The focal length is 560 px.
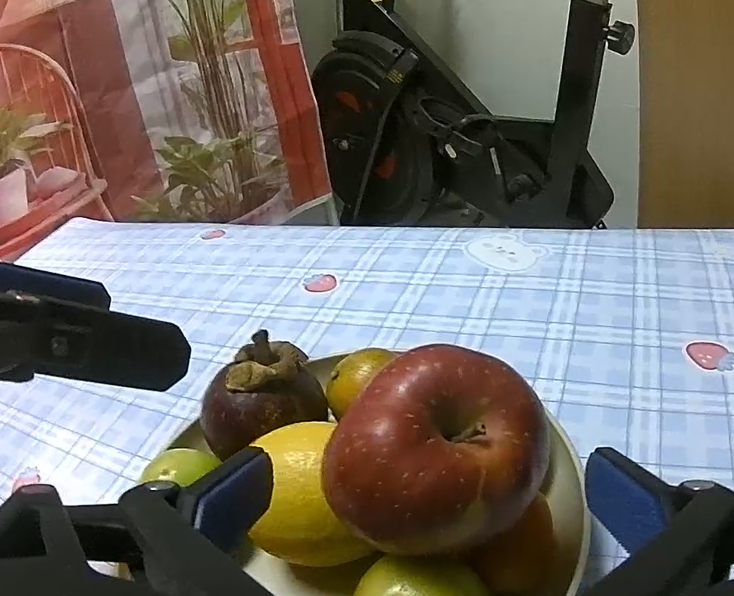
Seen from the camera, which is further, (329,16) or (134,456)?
(329,16)

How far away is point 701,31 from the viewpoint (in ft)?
1.272

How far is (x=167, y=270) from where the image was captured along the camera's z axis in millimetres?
495

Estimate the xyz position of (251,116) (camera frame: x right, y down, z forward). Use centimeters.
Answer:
(-25.9, -39.7, 118.7)

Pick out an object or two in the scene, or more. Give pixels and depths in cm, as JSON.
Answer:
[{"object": "mangosteen", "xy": [260, 400], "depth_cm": 23.2}, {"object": "apple", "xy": [438, 445], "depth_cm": 12.8}, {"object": "printed plant backdrop", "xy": [51, 44], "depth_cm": 86.3}]

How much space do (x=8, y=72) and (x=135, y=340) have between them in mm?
1005

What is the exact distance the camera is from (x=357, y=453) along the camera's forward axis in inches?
5.13

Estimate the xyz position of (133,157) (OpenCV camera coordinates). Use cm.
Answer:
(-47.3, -28.1, 105.3)

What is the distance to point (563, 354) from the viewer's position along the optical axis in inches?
11.64

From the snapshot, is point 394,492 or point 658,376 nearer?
point 394,492

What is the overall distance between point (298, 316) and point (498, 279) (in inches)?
5.38

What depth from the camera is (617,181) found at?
1.176m

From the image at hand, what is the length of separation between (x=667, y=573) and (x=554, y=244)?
0.363m

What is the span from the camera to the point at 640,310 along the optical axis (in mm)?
312

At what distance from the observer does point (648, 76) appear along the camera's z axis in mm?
453

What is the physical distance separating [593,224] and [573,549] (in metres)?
0.956

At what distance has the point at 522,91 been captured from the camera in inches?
50.89

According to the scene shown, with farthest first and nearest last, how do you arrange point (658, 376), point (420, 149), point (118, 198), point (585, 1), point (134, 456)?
point (420, 149)
point (118, 198)
point (585, 1)
point (134, 456)
point (658, 376)
